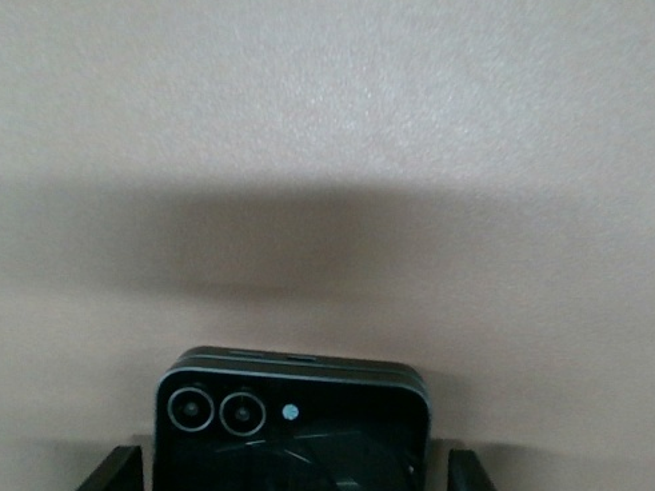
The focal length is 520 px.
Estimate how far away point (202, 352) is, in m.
0.139
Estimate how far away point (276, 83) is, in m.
0.130
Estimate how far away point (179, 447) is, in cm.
13.2
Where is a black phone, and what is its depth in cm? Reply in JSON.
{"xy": [291, 455], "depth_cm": 13.2}
